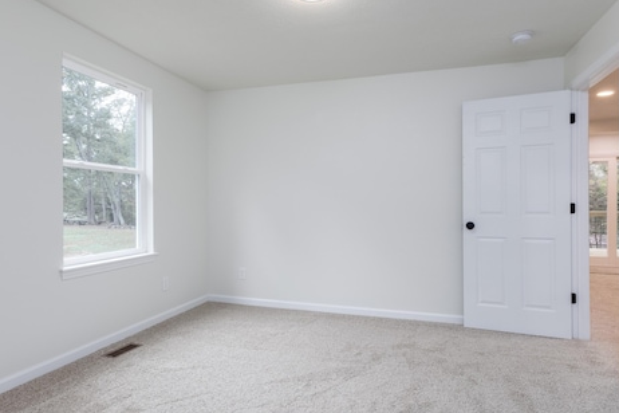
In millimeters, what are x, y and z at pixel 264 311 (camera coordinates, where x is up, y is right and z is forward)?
(-1123, -479, 4179)

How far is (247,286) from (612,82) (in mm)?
4577

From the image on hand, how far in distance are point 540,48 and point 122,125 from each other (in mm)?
3676

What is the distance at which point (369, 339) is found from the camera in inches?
130

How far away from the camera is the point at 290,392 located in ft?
7.87

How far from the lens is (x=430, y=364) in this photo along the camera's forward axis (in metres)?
2.80

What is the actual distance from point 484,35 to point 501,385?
253 cm

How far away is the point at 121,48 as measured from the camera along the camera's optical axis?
10.8 feet

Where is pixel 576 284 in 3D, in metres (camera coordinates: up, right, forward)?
(-0.66, 2.26, 3.31)

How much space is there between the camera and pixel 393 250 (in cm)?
396

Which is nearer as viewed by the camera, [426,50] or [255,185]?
[426,50]

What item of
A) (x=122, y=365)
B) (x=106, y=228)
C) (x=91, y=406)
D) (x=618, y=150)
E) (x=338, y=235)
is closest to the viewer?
(x=91, y=406)

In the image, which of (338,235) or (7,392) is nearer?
(7,392)

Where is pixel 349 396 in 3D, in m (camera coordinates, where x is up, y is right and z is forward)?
(-1.14, 0.24, 2.34)

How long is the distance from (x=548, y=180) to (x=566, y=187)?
14 centimetres

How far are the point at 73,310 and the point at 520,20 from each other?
152 inches

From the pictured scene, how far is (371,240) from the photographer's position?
402 centimetres

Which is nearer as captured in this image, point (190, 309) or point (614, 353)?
point (614, 353)

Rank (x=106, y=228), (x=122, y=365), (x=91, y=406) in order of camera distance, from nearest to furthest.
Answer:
(x=91, y=406) → (x=122, y=365) → (x=106, y=228)

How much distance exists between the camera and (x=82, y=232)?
308 centimetres

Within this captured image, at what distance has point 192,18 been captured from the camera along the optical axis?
9.11 ft

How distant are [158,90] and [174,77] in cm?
33

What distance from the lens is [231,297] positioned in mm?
4525
